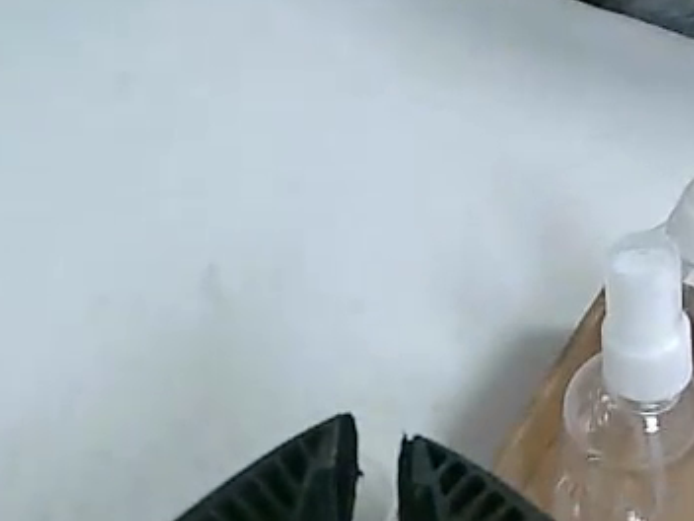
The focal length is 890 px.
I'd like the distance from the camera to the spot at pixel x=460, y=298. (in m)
0.372 metres.
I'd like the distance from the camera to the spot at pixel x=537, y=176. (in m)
0.400 metres.
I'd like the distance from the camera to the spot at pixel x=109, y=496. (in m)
0.345 metres.
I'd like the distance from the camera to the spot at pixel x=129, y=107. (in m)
0.454 metres.
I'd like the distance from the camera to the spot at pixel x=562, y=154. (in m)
0.405 metres.
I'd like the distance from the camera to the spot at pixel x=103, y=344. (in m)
0.383 metres.
